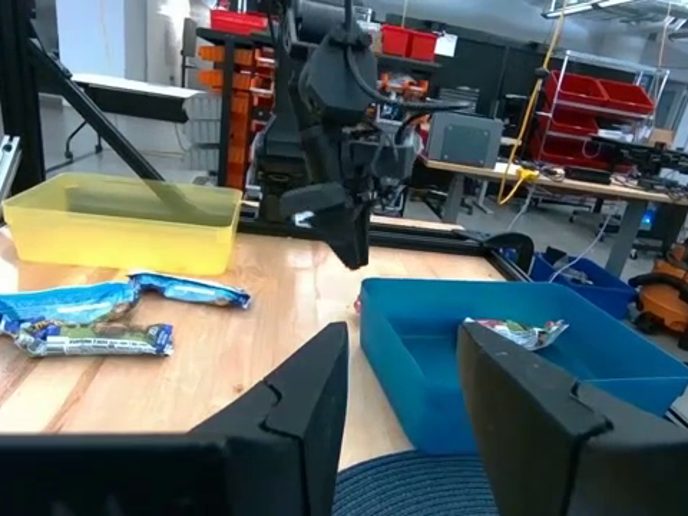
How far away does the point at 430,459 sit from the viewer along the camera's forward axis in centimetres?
33.6

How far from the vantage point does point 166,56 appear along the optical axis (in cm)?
484.1

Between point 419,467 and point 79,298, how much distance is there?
13.68 inches

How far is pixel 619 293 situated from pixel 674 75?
3.291 metres

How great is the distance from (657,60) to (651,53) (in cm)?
9.4

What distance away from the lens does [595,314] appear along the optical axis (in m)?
0.489

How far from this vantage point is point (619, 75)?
13.997 ft

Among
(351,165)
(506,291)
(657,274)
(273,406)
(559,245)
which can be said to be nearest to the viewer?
(273,406)

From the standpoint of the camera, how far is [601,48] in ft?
14.216

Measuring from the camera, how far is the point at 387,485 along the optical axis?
12.18 inches

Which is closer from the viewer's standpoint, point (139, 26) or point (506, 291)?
point (506, 291)

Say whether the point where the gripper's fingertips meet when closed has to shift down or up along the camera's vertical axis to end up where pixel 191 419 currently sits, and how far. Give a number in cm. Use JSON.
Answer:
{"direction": "down", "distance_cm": 10.2}

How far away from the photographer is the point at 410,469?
0.325 metres

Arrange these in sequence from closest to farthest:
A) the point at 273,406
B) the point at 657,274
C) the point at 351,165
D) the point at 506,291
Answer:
the point at 273,406
the point at 351,165
the point at 506,291
the point at 657,274

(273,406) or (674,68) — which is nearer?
(273,406)

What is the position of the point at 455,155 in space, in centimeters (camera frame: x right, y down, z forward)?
(56.3, -51.8, 232.5)

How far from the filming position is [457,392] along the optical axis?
0.321 meters

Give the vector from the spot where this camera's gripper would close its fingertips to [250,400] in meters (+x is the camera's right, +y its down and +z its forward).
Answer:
(-0.028, 0.002, -0.041)

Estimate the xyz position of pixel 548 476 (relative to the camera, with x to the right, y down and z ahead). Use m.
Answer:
(0.030, 0.032, 0.065)

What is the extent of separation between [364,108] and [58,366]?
333mm

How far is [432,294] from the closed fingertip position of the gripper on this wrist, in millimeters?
402

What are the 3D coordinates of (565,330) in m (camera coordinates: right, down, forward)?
(0.255, 0.083, 0.522)

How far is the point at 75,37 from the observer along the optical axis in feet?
14.619

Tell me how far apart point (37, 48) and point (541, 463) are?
0.799 metres

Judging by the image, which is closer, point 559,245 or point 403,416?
point 403,416

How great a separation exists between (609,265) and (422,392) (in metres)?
3.071

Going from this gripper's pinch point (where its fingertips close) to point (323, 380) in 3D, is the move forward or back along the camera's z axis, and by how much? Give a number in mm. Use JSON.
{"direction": "back", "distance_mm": 35}
